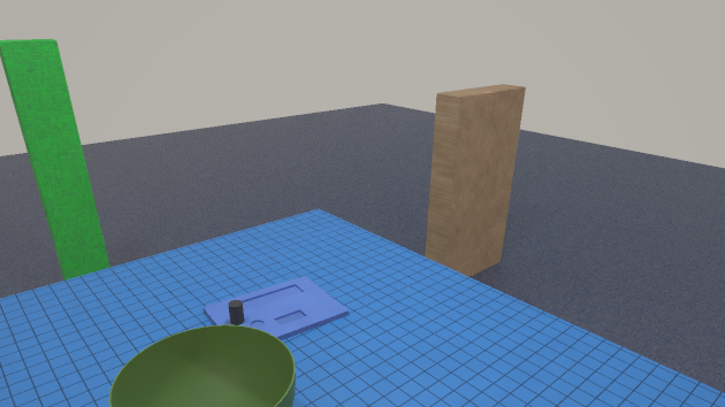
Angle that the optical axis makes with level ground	20 deg
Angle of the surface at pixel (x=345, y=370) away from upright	90 deg
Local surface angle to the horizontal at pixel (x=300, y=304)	0 deg
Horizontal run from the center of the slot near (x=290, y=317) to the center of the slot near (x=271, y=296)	3 inches
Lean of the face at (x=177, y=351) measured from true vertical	6 deg
